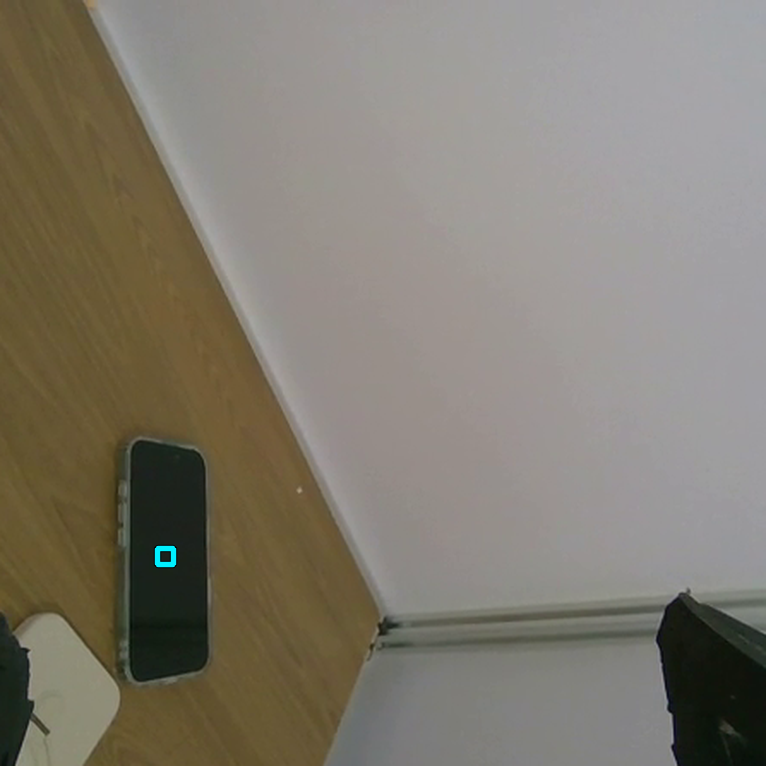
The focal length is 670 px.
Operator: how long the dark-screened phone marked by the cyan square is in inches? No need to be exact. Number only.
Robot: 6
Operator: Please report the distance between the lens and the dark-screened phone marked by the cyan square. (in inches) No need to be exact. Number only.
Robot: 17
